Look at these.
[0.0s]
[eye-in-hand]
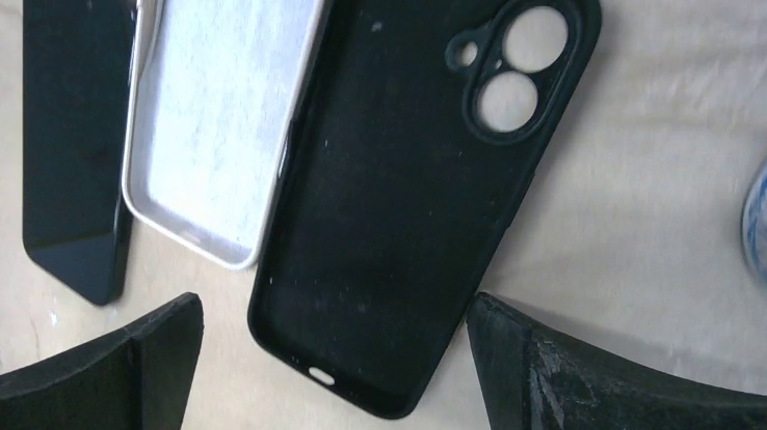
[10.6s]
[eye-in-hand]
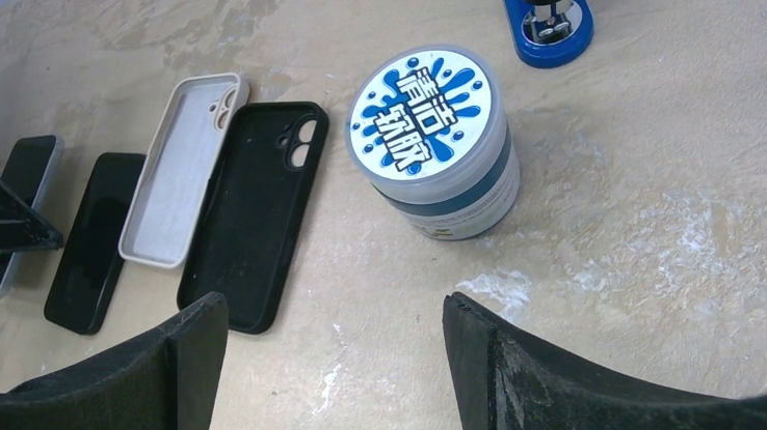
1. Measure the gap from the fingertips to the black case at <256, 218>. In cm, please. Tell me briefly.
Something like 15.4 centimetres.
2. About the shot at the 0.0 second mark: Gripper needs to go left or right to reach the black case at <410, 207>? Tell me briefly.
The answer is right.
